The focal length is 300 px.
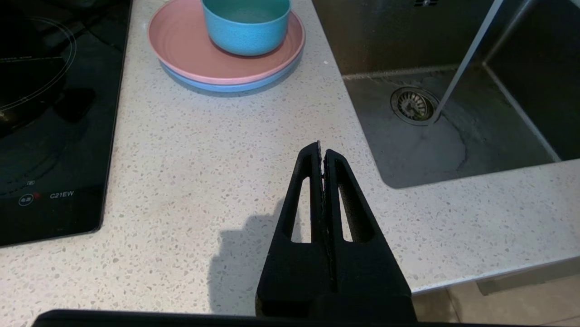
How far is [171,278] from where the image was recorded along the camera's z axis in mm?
230

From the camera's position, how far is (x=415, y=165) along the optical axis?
569 mm

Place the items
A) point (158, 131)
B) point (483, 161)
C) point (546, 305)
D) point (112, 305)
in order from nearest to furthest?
point (112, 305)
point (158, 131)
point (483, 161)
point (546, 305)

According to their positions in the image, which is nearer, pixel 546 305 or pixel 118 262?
pixel 118 262

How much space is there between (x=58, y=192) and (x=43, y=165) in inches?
1.48

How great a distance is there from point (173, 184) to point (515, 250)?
314 mm

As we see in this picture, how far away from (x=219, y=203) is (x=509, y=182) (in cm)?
29.2

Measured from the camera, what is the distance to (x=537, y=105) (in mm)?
618

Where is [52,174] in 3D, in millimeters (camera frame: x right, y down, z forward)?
(-220, 4, 268)

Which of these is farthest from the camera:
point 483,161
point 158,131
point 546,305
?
point 546,305

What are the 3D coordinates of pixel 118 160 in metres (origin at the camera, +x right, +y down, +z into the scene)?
(-0.167, -0.009, 0.282)

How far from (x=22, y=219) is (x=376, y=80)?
0.660 meters

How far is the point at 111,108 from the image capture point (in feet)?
1.025

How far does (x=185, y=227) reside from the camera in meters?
0.252

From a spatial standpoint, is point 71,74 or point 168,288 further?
point 71,74

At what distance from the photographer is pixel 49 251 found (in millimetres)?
235

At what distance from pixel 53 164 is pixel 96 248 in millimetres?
100

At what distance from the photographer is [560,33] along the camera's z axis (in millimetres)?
570

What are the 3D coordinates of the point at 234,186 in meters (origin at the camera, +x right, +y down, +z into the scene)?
(-0.055, 0.016, 0.276)

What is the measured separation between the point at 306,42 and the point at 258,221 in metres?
0.264

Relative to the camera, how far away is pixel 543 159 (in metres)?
0.588

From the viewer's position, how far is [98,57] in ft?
1.161
